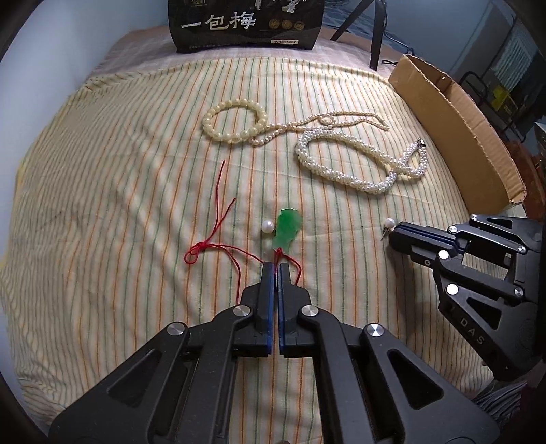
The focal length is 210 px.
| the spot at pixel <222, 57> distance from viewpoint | 0.227 m |
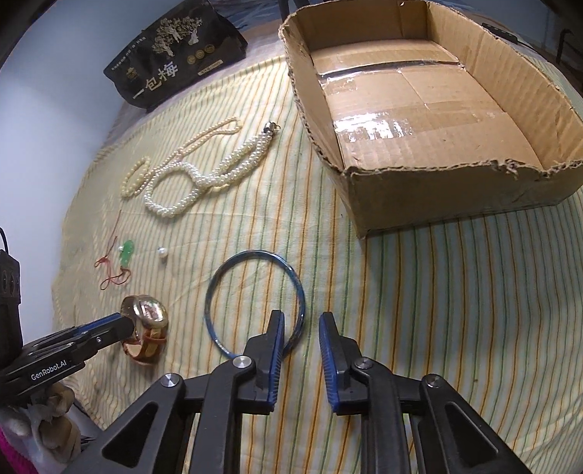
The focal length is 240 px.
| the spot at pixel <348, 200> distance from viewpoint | 0.086 m |
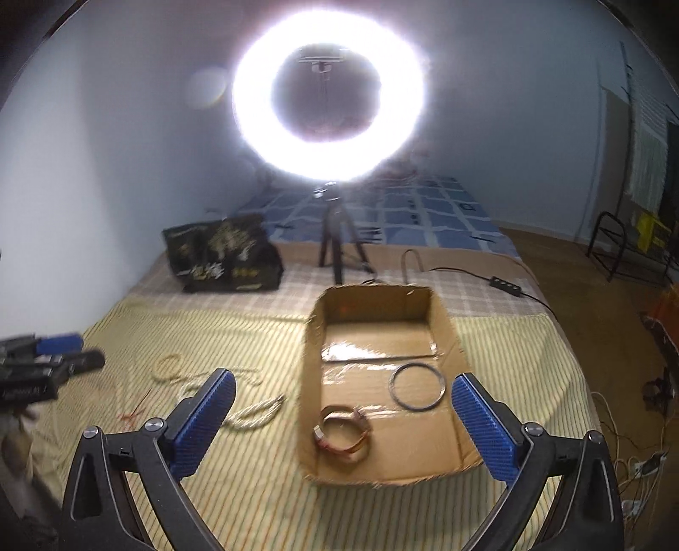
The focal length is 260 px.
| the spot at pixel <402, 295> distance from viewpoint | 0.375 m |
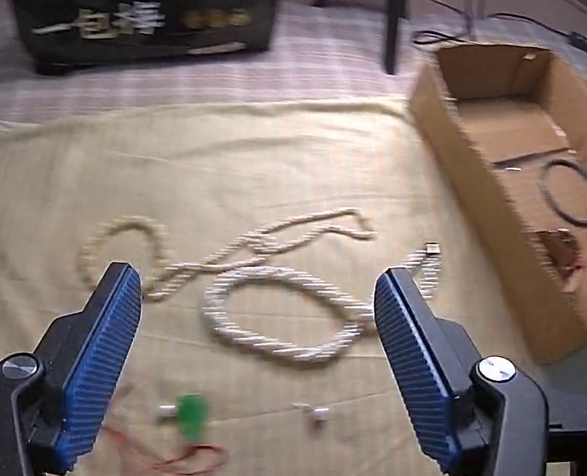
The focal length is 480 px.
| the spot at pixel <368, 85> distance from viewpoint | 0.418 m |
